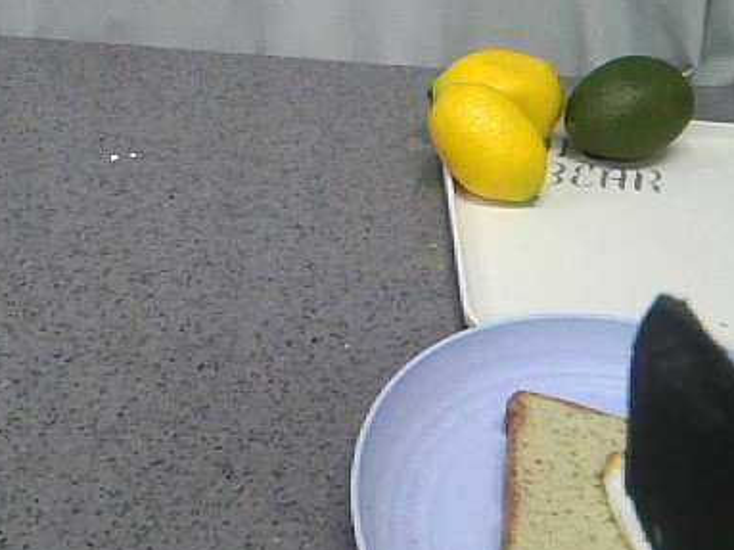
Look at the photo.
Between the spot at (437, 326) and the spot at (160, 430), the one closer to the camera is the spot at (160, 430).
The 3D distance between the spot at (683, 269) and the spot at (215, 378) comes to 10.7 inches.
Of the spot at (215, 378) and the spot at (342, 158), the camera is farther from the spot at (342, 158).
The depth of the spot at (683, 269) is 21.0 inches.
